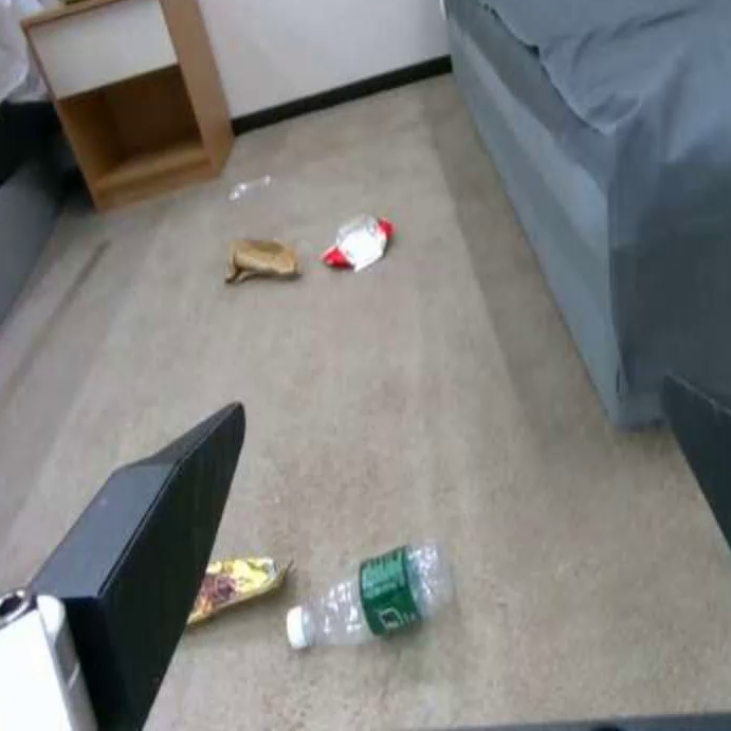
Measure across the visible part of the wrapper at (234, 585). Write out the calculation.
Actual size ≈ 5.8 cm
Edge pixels: (223, 559), (242, 603)
Size in pixels = √((242 - 223)² + (603 - 559)²) = 48 px
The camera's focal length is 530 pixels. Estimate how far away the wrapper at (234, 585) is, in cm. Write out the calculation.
Distance = focal length × actual size / size in pixels = 530 × 5.8 / 48 = 64.0 cm
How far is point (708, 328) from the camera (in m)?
0.529
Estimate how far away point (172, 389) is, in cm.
93.8
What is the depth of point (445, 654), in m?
0.536
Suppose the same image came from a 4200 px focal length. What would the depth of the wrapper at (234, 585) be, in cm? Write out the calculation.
Distance = focal length × actual size / size in pixels = 4200 × 5.8 / 48 = 507.5 cm
